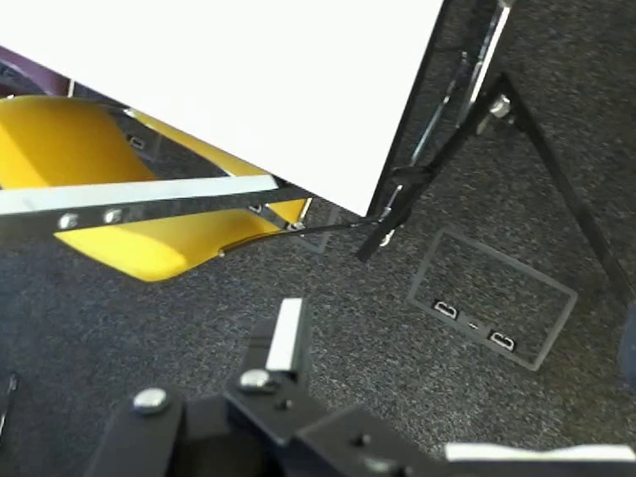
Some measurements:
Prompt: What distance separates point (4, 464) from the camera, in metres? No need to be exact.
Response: Approx. 2.34 metres

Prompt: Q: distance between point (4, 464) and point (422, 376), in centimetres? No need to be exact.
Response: Approx. 184 centimetres

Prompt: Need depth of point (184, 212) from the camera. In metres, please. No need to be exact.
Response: Approx. 0.55 metres

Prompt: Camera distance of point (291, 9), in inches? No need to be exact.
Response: Approx. 25 inches

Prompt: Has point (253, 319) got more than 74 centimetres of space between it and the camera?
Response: Yes

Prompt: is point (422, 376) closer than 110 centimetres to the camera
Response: No

